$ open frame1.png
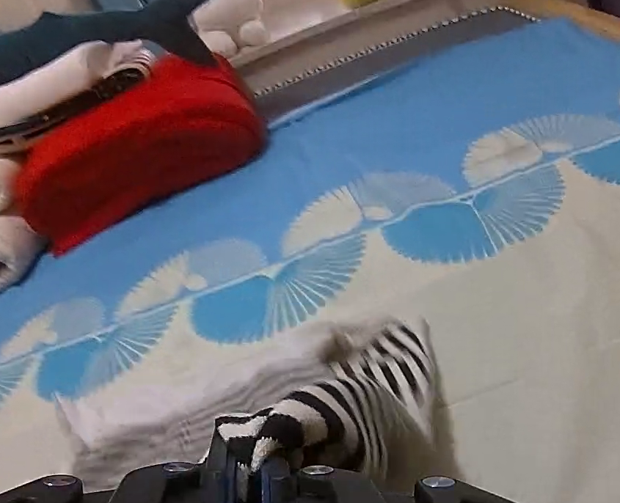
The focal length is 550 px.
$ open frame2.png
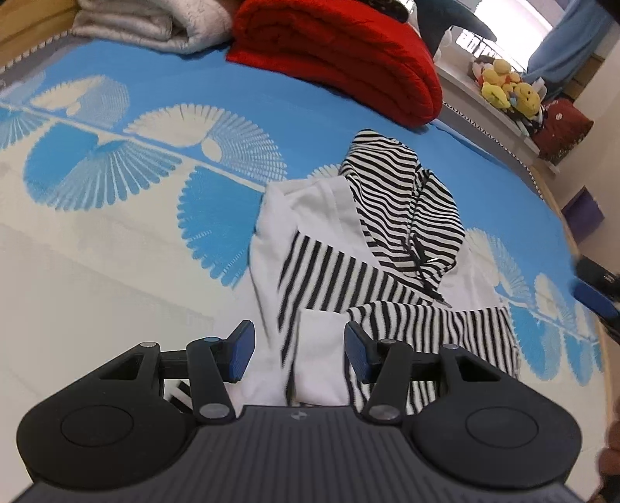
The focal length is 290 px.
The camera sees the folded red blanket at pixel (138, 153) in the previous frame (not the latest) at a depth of 45.2 in.
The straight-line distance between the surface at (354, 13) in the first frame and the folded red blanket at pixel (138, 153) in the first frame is 31.6 in.
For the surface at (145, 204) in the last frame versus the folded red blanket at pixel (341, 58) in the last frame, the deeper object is the folded red blanket at pixel (341, 58) in the last frame.
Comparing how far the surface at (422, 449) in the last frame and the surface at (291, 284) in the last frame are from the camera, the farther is the surface at (291, 284) in the last frame.
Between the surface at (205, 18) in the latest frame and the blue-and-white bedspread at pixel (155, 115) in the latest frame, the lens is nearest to the blue-and-white bedspread at pixel (155, 115) in the latest frame.
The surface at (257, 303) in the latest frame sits 12.0 in from the camera.
